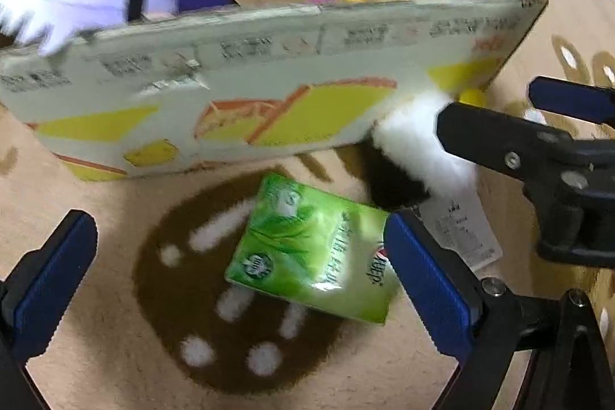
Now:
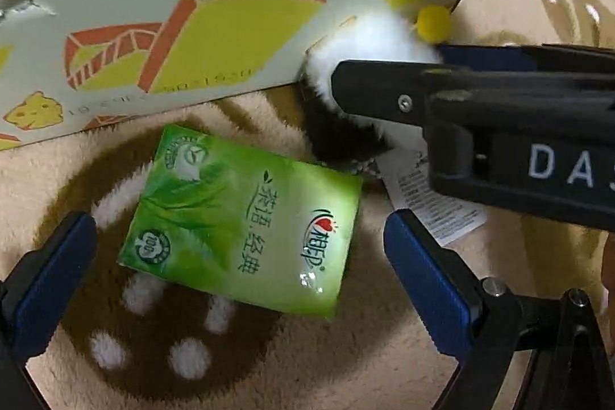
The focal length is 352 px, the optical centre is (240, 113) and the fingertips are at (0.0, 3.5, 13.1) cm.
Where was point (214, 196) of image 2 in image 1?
[306, 229]
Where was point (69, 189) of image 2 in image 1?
[169, 217]
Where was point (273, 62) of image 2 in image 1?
[348, 128]
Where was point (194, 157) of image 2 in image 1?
[292, 199]
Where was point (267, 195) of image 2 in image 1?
[345, 229]
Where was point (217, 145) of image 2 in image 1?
[308, 191]
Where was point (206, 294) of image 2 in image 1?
[288, 305]
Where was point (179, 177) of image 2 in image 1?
[280, 214]
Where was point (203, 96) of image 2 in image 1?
[290, 150]
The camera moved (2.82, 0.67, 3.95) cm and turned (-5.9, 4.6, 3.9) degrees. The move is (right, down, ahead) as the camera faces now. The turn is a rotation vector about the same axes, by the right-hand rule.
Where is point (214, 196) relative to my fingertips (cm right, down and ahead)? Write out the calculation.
In image 1: (306, 229)
Lens distortion: too large to triangulate
Depth ~ 11.2 cm
Right of the camera = (x - centre x) * depth / focal length = (214 - 240) * 11.2 / 352 = -0.8 cm
Down from the camera = (y - centre y) * depth / focal length = (196 - 113) * 11.2 / 352 = 2.6 cm
From the fingertips = (right, down, depth) - fingertips = (-0.8, 2.6, 11.2) - (0.0, 3.5, 13.1) = (-0.8, -0.9, -1.9) cm
Would the fingertips close on that exact spot? maybe
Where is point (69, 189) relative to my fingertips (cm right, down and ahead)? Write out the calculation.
In image 1: (169, 217)
Lens distortion: too large to triangulate
Depth ~ 14.1 cm
Right of the camera ~ -7.6 cm
Down from the camera ~ 3.4 cm
From the fingertips = (right, down, depth) - fingertips = (-7.6, 3.4, 14.1) - (0.0, 3.5, 13.1) = (-7.6, -0.1, 1.0) cm
Would the fingertips close on that exact spot? no
